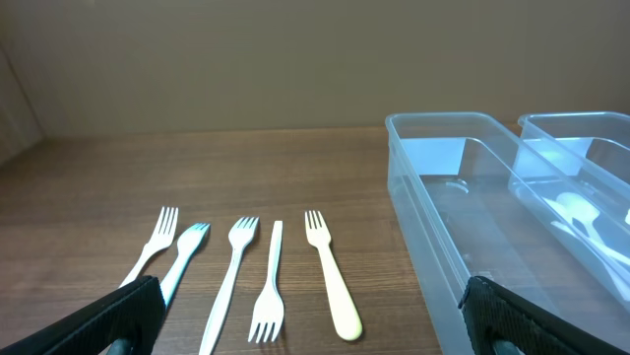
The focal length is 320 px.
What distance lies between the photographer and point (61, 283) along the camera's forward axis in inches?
12.32

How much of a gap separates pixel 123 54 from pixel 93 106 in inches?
5.05

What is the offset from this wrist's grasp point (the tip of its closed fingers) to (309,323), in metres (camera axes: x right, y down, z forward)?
(-0.004, 0.090, 0.176)

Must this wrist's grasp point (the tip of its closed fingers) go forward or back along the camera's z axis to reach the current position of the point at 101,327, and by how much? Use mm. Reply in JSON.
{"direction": "back", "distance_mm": 26}

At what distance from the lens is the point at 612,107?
61.1 centimetres

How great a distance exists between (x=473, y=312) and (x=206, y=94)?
23.32 inches

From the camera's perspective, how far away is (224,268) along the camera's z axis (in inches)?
12.78

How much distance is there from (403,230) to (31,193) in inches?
20.32

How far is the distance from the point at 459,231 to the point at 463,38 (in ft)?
1.177

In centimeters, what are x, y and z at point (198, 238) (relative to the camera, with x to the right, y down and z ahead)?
(-13.2, 6.7, 35.9)

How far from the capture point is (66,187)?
1.524 feet

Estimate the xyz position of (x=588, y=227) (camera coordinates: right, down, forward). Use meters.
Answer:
(0.243, 0.044, 0.282)

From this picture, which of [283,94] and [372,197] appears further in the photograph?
[283,94]

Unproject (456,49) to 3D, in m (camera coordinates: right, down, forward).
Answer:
(0.244, -0.223, 0.552)

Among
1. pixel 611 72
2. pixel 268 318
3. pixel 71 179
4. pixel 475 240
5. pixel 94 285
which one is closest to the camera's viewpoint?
pixel 268 318

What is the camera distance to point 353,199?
42.1 cm

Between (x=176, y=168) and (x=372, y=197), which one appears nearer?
(x=372, y=197)

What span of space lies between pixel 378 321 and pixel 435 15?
19.15 inches

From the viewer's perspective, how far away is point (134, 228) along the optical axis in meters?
0.384

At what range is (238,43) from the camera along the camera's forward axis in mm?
544

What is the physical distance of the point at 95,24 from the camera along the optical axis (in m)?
0.527

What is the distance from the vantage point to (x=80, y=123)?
618 millimetres

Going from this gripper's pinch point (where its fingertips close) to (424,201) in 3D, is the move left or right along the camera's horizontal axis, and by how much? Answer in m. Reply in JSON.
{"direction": "right", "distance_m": 0.085}

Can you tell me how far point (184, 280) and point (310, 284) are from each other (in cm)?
12.5

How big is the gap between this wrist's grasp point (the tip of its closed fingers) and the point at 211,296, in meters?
0.236

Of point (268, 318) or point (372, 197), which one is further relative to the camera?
point (372, 197)

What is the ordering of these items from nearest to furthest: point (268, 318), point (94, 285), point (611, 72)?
point (268, 318) → point (94, 285) → point (611, 72)
